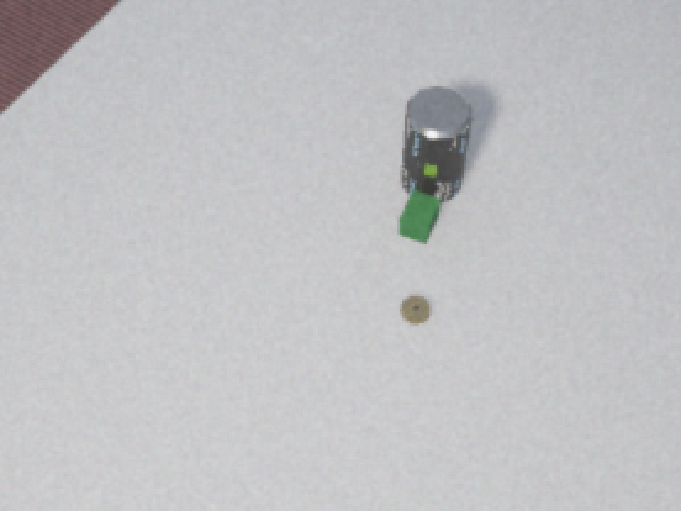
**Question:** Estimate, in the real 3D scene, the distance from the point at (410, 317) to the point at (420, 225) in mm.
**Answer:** 95

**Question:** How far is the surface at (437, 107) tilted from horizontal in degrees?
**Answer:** 0

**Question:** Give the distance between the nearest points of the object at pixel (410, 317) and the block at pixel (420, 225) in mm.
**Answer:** 64

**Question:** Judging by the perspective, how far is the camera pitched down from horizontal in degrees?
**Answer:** 58

